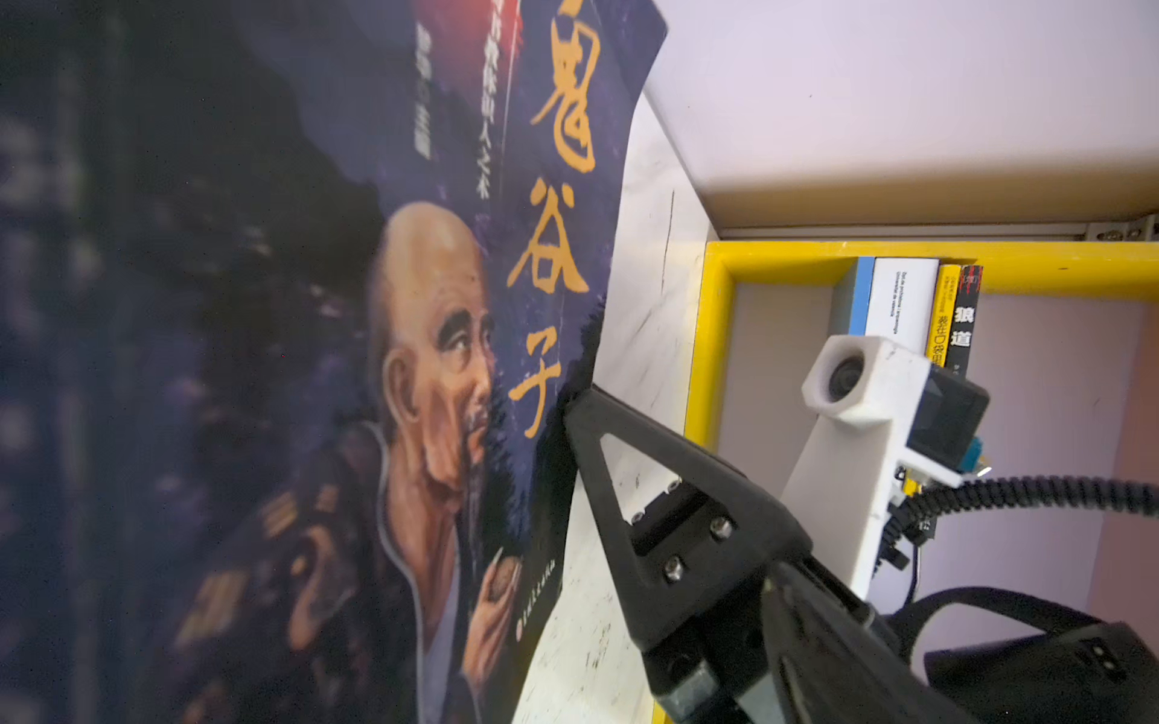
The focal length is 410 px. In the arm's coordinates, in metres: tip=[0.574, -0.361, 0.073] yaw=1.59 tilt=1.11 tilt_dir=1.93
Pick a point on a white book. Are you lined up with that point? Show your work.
White book: at (903, 277)
Where the gripper would land if lowered straight down: (472, 556)
Error right in the image ≈ 0.362 m
Error up in the image ≈ 0.070 m
Image right, in the arm's axes = (cos(yaw), sin(yaw)) = (cos(1.59), sin(1.59)) = (-0.019, 1.000)
Image up, in the arm's axes = (-sin(yaw), cos(yaw)) = (-1.000, -0.019)
Move = error right * image right + error up * image up = 0.362 * (-0.019, 1.000) + 0.070 * (-1.000, -0.019) = (-0.077, 0.361) m
Goal = tip + move = (0.574, -0.361) + (-0.077, 0.361) = (0.497, 0.000) m
Length of the move = sqrt((-0.077)^2 + 0.361^2) = 0.369 m
Lined up (within 0.02 m)? 0.369 >= 0.02, so no
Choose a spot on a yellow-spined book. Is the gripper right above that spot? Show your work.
Yellow-spined book: at (951, 269)
Where the gripper would land if lowered straight down: (472, 556)
Error right in the image ≈ 0.361 m
Error up in the image ≈ 0.076 m
Image right, in the arm's axes = (cos(yaw), sin(yaw)) = (cos(1.59), sin(1.59)) = (-0.019, 1.000)
Image up, in the arm's axes = (-sin(yaw), cos(yaw)) = (-1.000, -0.019)
Move = error right * image right + error up * image up = 0.361 * (-0.019, 1.000) + 0.076 * (-1.000, -0.019) = (-0.083, 0.360) m
Goal = tip + move = (0.574, -0.361) + (-0.083, 0.360) = (0.491, -0.001) m
Length of the move = sqrt((-0.083)^2 + 0.360^2) = 0.369 m
Lined up (within 0.02 m)? 0.369 >= 0.02, so no
